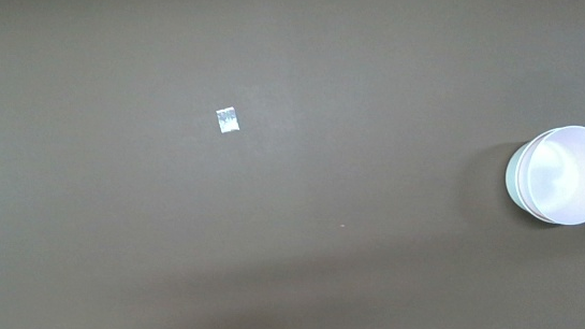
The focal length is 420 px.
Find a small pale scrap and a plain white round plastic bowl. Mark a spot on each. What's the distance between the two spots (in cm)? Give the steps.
Small pale scrap: pixel (227, 116), depth ≈ 55.2 cm
Plain white round plastic bowl: pixel (553, 171), depth ≈ 54.3 cm
Gap in the image plane ≈ 43.6 cm
Depth gap = 55.2 − 54.3 = 0.9 cm
Distance = √(gap in the image plane² + depth gap²) = √(43.6² + 0.9²) = 43.6 cm
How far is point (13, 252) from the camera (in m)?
0.574
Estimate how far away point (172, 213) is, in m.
0.565
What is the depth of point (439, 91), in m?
0.545
